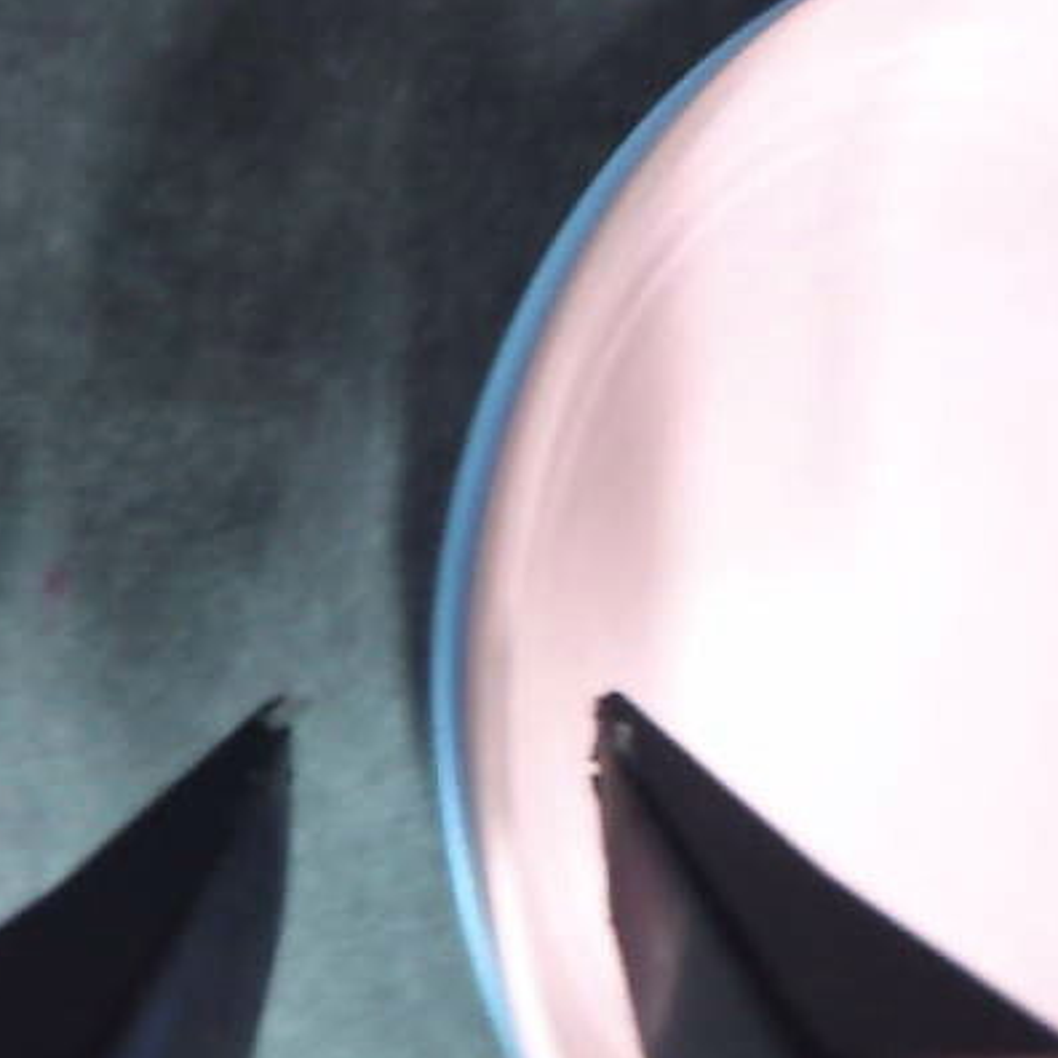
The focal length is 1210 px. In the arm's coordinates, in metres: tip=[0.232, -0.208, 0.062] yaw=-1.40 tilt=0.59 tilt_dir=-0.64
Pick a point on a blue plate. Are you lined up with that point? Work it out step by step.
Blue plate: pixel (460, 527)
Where the gripper would land: (325, 681)
Error right in the image ≈ 0.008 m
Error up in the image ≈ 0.021 m
Image right, in the arm's axes = (cos(yaw), sin(yaw)) = (cos(-1.40), sin(-1.40)) = (0.170, -0.985)
Image up, in the arm's axes = (-sin(yaw), cos(yaw)) = (0.985, 0.170)
Move = error right × image right + error up × image up = 0.008 × (0.170, -0.985) + 0.021 × (0.985, 0.170) = (0.022, -0.004) m
New position = tip + move = (0.232, -0.208) + (0.022, -0.004) = (0.254, -0.212) m
Distance to move = √(0.022² + (-0.004)²) = 0.022 m
Lined up (within 0.02 m)? 0.022 ≥ 0.02, so no
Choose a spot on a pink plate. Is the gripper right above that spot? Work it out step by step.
Pink plate: pixel (909, 474)
Where the gripper would land: (325, 681)
Error right in the image ≈ 0.091 m
Error up in the image ≈ 0.027 m
Image right, in the arm's axes = (cos(yaw), sin(yaw)) = (cos(-1.40), sin(-1.40)) = (0.170, -0.985)
Image up, in the arm's axes = (-sin(yaw), cos(yaw)) = (0.985, 0.170)
Move = error right × image right + error up × image up = 0.091 × (0.170, -0.985) + 0.027 × (0.985, 0.170) = (0.042, -0.085) m
New position = tip + move = (0.232, -0.208) + (0.042, -0.085) = (0.274, -0.293) m
Distance to move = √(0.042² + (-0.085)²) = 0.095 m
Lined up (within 0.02 m)? 0.095 ≥ 0.02, so no
